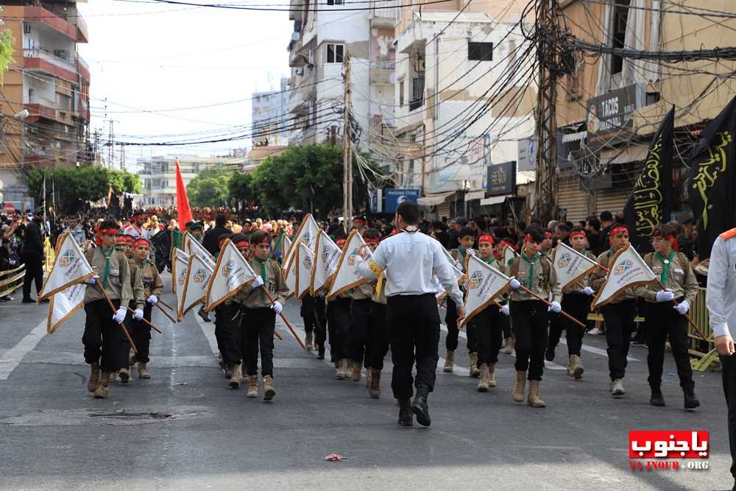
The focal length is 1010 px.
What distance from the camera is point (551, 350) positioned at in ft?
44.5

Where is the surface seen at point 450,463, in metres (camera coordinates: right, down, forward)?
(0.58, 1.55, 7.18)

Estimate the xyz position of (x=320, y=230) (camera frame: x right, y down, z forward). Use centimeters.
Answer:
(-63, -20, 1338)

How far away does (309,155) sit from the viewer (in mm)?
52375

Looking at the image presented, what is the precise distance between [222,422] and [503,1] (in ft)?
152

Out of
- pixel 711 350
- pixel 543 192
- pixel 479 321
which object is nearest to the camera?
pixel 479 321

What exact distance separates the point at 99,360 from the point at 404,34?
39.3 m

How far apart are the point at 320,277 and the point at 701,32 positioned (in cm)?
1157

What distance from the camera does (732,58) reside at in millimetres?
16219

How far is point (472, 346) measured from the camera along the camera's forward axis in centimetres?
1214

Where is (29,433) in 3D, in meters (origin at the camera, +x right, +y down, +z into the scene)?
(-2.74, 1.52, 8.16)

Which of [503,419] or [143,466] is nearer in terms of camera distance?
[143,466]

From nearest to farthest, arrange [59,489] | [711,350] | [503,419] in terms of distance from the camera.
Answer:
[59,489] < [503,419] < [711,350]

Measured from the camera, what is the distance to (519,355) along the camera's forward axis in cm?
1009

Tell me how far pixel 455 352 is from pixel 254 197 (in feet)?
208

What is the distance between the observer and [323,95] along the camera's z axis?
74250 millimetres

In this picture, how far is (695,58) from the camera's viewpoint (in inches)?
640

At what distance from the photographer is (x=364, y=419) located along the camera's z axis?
8977 millimetres

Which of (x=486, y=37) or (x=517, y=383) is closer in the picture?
(x=517, y=383)

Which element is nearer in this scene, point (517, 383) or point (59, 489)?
point (59, 489)

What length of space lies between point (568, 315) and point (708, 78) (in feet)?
34.8

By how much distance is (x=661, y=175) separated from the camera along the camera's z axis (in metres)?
15.3

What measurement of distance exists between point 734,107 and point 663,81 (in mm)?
10034
